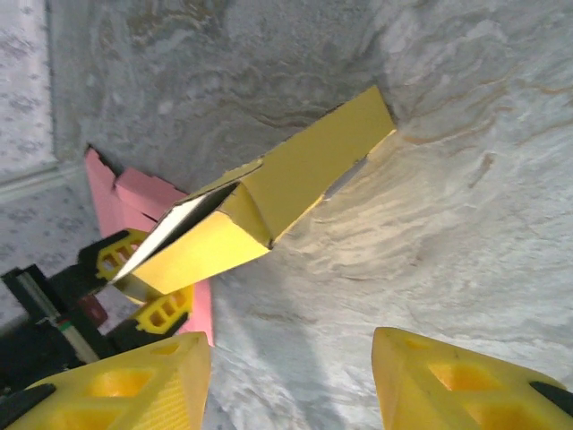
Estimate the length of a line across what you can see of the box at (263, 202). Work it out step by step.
True span ~ 20.5 cm
Edge pixels: (123, 287), (393, 124)
Span in pixels = sqrt((393 - 123)**2 + (287 - 124)**2) = 315 px
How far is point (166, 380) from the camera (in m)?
0.07
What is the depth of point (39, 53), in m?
0.55
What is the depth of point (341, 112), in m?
0.18
